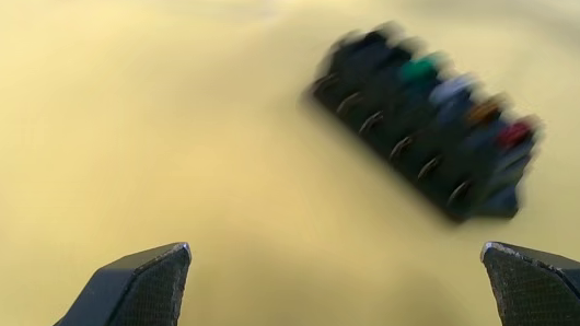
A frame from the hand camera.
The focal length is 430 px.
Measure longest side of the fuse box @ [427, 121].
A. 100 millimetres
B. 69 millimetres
A

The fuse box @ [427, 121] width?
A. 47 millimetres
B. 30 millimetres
A

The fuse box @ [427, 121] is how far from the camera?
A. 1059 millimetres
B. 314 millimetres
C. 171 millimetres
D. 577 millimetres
C

